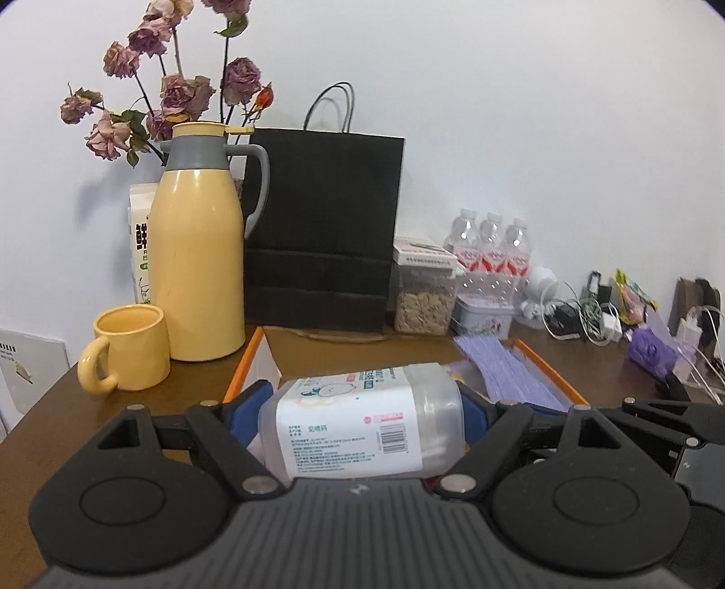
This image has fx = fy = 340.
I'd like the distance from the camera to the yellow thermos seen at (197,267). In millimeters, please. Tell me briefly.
The yellow thermos seen at (197,267) sits 381 mm from the camera.

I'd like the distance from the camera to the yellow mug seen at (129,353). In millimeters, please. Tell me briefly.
The yellow mug seen at (129,353) sits 312 mm from the camera.

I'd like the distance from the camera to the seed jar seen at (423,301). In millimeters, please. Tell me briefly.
The seed jar seen at (423,301) sits 565 mm from the camera.

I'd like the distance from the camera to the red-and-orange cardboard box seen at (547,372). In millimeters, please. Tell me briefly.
The red-and-orange cardboard box seen at (547,372) sits 338 mm from the camera.

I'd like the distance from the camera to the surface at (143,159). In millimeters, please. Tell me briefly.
The surface at (143,159) sits 545 mm from the camera.

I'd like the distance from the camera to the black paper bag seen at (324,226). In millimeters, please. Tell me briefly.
The black paper bag seen at (324,226) sits 530 mm from the camera.

